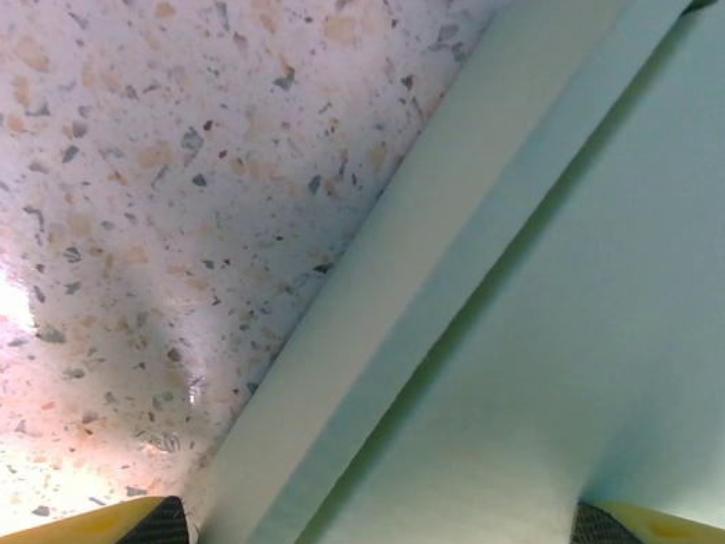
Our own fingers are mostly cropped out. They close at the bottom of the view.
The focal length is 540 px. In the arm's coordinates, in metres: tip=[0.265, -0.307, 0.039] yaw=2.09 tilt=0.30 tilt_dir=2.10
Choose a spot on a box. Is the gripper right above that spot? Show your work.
Box: at (538, 343)
Going straight down, the gripper lands at: (379, 526)
Gap right in the picture: about 0.021 m
Gap up in the picture: about 0.036 m
Picture right, in the arm's axes = (cos(yaw), sin(yaw)) = (cos(2.09), sin(2.09)) = (-0.496, 0.868)
Picture up, in the arm's axes = (-sin(yaw), cos(yaw)) = (-0.868, -0.496)
Move = gap right * picture right + gap up * picture up = 0.021 * (-0.496, 0.868) + 0.036 * (-0.868, -0.496) = (-0.042, 0.000) m
Target = tip + move = (0.265, -0.307) + (-0.042, 0.000) = (0.223, -0.307) m
Length of the move = sqrt((-0.042)^2 + 0.000^2) = 0.042 m
Lined up (within 0.02 m)? 0.042 >= 0.02, so no
